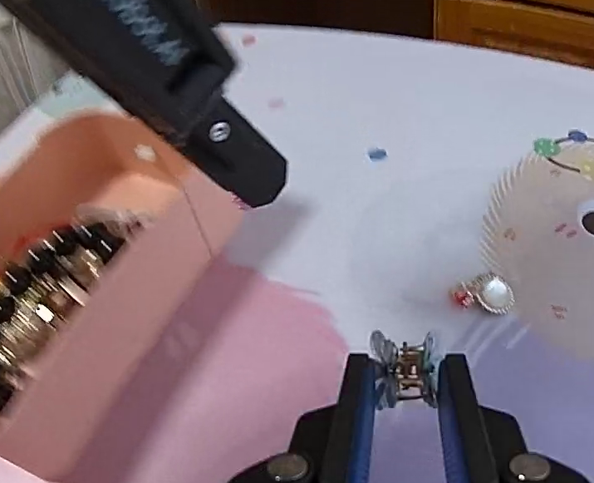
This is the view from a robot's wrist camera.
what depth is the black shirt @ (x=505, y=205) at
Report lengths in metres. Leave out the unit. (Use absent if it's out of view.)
absent
Do you have the table in sight?
yes
What's the distance between pixel (x=570, y=276) and the pearl brooch @ (x=490, y=293)? Report lengths in metres. Leave out the unit. (Use absent if it's out of view.)
0.041
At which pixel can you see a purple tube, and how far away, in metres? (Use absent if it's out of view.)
absent
Tell me the distance from the viewpoint to the pink box @ (x=104, y=337). Report lengths in metres. Leave out the unit. (Use absent if it's out of view.)
0.198
